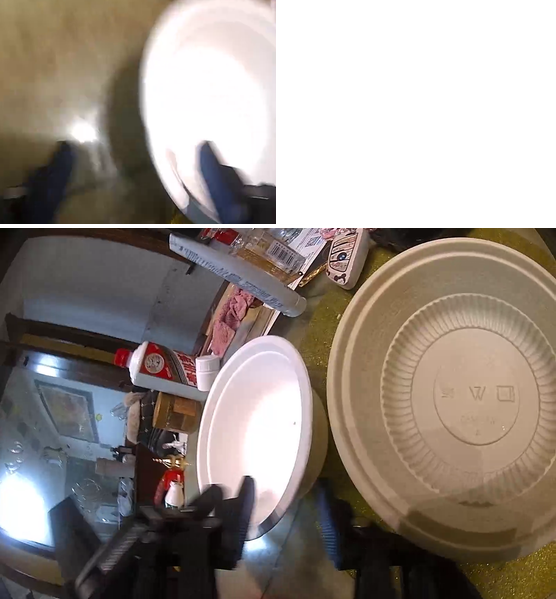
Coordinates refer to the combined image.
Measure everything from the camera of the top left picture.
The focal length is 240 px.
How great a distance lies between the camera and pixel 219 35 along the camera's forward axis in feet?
0.45

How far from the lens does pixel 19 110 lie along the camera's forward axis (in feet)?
0.52

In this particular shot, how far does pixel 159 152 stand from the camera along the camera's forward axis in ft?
0.32

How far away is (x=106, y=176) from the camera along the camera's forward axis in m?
0.17

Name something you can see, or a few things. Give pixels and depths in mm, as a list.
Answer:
- bowl [229,96]: 150 mm

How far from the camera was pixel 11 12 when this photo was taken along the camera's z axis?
164 millimetres

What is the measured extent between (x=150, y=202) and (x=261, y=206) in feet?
0.38

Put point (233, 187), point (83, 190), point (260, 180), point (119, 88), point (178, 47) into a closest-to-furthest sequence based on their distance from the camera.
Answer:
point (233, 187) → point (178, 47) → point (260, 180) → point (83, 190) → point (119, 88)

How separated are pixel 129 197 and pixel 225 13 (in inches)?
5.63

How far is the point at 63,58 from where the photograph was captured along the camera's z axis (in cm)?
17.3

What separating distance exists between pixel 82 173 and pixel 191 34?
0.12 metres

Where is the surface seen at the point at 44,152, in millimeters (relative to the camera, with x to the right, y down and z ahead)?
(-65, 30, 159)

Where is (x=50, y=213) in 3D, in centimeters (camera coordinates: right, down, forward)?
(-3.2, 3.9, 8.0)

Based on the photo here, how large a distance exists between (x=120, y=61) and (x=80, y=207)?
11.6cm

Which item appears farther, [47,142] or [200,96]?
[47,142]

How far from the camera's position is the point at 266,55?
0.15 m

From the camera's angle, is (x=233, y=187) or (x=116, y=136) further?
(x=116, y=136)

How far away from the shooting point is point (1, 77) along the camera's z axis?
0.15 meters
